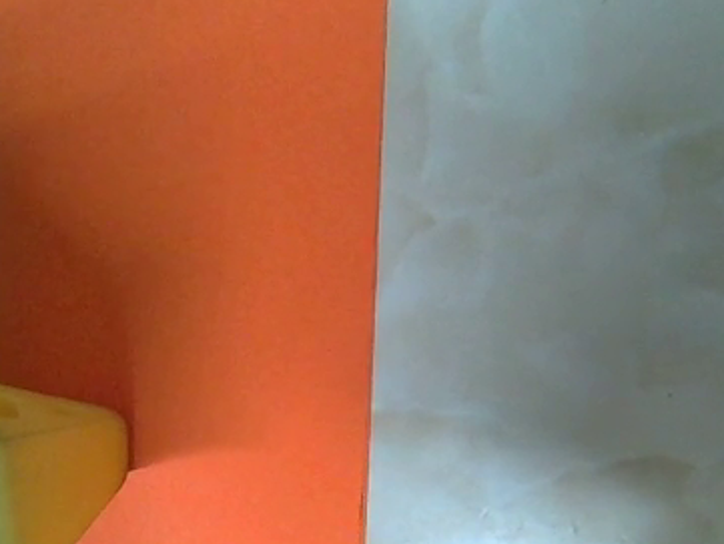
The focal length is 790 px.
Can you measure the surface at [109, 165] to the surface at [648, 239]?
4.1 in
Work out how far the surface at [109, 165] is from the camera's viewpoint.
6.1 in
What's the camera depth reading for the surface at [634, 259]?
3.9 in
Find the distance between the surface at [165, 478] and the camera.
6.1 in
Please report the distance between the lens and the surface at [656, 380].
3.9 in
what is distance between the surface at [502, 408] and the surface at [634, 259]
1.1 in
